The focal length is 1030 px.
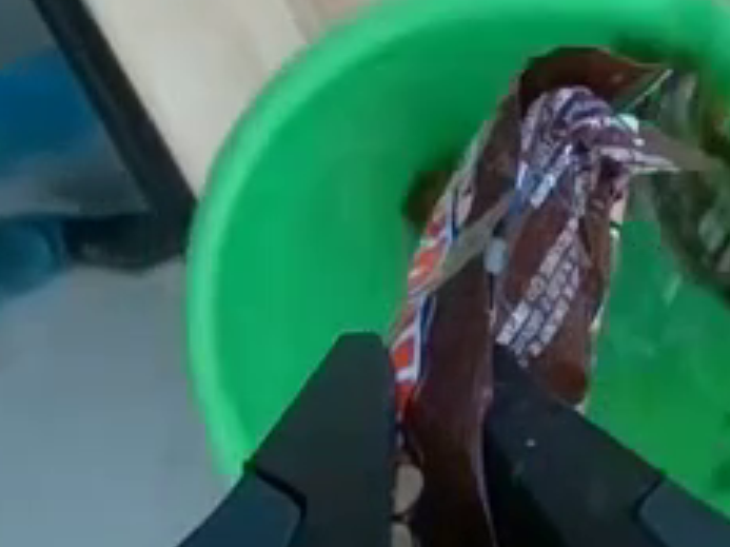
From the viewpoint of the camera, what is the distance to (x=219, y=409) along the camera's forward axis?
248 mm

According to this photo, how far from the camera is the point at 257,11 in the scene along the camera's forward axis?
355 mm

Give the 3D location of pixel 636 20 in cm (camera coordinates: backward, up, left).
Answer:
(-18.9, 4.7, -5.0)

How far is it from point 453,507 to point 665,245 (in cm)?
22.8

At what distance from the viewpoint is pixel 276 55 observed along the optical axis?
0.358 m

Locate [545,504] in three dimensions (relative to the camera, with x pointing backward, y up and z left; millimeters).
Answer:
(-73, -16, -13)

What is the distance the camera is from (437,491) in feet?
0.286

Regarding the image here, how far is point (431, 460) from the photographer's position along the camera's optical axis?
3.51 inches

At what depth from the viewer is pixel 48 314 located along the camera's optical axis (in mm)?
1496

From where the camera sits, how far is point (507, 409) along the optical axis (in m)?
0.089

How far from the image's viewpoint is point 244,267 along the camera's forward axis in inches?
9.72

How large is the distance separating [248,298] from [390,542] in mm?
187

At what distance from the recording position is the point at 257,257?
252mm

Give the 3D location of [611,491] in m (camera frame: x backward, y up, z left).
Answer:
(-0.074, -0.015, -0.017)
